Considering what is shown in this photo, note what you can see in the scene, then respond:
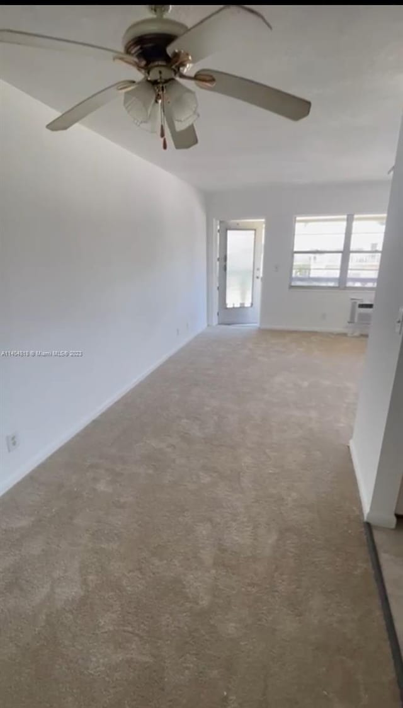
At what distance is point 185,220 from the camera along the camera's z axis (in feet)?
16.6

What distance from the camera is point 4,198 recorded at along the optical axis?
6.55ft

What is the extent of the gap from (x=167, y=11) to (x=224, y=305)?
5.77 metres

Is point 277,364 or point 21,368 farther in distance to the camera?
point 277,364

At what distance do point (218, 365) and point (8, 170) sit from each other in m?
3.01

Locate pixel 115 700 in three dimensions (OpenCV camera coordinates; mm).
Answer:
(-284, 1147, 1158)

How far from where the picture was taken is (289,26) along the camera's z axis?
1462mm

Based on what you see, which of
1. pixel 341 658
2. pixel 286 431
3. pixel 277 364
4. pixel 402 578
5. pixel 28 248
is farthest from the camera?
pixel 277 364

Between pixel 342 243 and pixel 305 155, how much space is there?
8.73 feet

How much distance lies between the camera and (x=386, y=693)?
117 centimetres

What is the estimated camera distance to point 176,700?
116cm

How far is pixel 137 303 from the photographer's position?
374cm

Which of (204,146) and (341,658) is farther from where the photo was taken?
(204,146)

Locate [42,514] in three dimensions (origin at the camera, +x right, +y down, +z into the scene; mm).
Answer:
(-895, 906, 1972)

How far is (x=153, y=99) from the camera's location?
128cm

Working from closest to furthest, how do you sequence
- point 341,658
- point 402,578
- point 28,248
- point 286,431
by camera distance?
point 341,658 < point 402,578 < point 28,248 < point 286,431

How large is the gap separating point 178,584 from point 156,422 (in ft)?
5.07

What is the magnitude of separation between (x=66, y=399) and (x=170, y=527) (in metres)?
1.35

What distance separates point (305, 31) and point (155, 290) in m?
2.92

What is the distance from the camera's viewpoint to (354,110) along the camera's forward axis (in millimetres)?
2363

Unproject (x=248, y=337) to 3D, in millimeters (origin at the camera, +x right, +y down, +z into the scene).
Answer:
(780, -278, 5824)

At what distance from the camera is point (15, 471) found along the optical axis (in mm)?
2244

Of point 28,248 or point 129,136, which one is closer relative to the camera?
point 28,248
